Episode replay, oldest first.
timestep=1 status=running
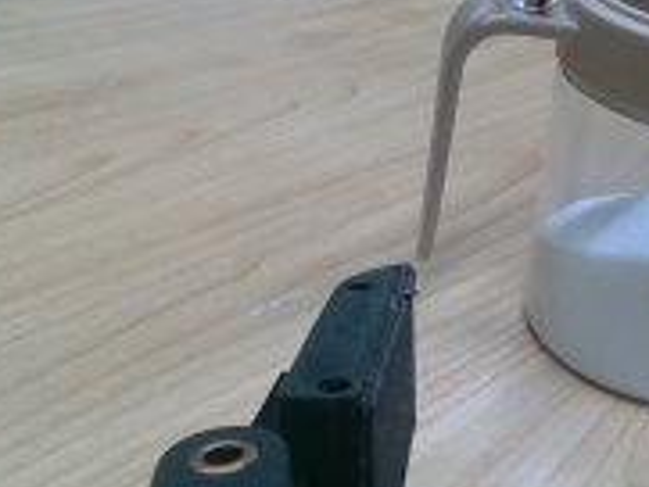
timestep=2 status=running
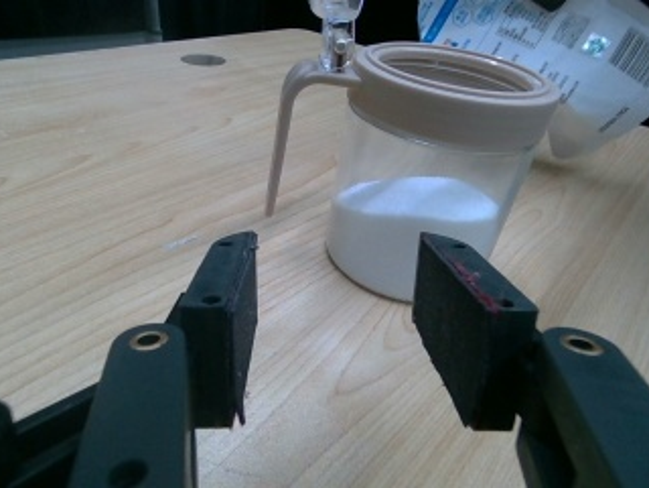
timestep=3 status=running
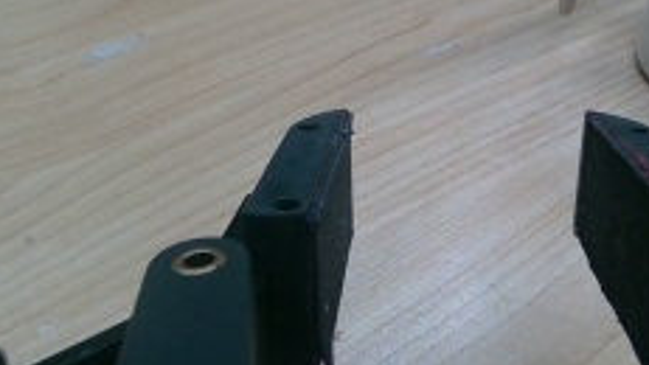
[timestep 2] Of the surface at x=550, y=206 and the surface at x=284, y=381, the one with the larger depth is the surface at x=550, y=206.
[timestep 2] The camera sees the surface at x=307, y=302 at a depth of 193 mm.
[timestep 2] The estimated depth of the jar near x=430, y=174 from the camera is 166 mm.
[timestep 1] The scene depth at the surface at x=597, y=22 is 156 mm.
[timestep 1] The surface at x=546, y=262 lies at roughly 199 mm from the camera.
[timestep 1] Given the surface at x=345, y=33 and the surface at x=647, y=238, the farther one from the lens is the surface at x=345, y=33.
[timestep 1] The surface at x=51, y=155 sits 308 mm from the camera.
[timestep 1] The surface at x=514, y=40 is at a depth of 427 mm.
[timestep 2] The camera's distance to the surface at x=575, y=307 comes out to 215 mm.
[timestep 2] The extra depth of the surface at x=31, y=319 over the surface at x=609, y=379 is 101 mm.
